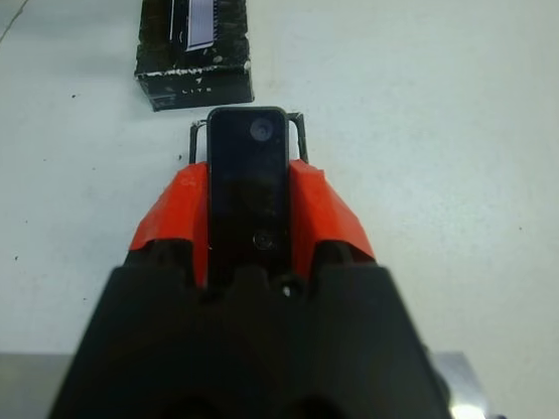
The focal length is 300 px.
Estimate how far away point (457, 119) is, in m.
0.15
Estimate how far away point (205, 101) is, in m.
0.16
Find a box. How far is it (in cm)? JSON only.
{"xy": [192, 56], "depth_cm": 14.0}
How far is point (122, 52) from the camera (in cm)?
17.9
